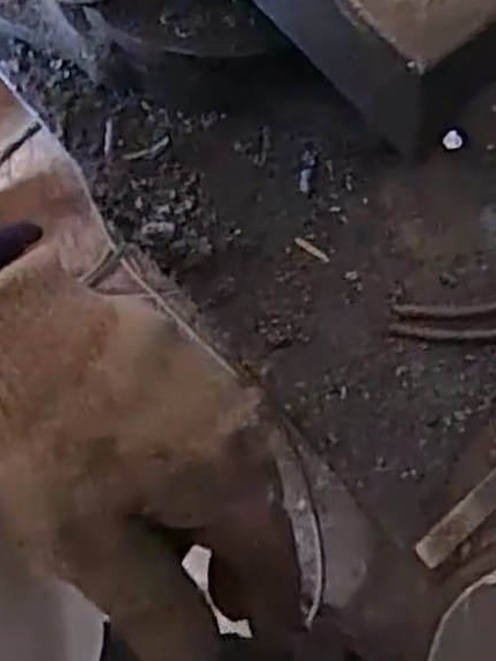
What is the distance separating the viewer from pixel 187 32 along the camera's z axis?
33.0 centimetres

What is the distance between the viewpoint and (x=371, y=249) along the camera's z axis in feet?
1.19

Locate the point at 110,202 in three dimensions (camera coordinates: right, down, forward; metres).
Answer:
(-0.059, -0.056, 0.350)

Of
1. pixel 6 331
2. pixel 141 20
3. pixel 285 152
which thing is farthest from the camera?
pixel 285 152

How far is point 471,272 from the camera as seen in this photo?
1.171 feet

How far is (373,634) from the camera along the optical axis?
1187mm

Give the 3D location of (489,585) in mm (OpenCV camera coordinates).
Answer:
(76, 77, 269)

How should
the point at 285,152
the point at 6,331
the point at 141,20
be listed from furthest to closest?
1. the point at 285,152
2. the point at 141,20
3. the point at 6,331

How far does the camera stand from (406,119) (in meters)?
0.28

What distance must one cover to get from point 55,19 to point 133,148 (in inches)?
2.73

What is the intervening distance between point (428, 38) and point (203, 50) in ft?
0.41

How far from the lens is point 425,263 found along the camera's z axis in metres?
0.36

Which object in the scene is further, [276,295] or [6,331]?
[276,295]

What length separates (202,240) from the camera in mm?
354

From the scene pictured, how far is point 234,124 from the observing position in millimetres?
370

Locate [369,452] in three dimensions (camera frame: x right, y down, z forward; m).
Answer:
(0.051, 0.048, 0.351)

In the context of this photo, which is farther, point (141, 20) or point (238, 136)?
point (238, 136)

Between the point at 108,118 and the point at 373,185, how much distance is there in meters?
0.13

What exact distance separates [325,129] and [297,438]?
135 millimetres

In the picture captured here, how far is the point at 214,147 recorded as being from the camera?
0.37 metres

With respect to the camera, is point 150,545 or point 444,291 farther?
point 444,291

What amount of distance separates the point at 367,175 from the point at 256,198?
52 mm

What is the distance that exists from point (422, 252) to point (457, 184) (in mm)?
37
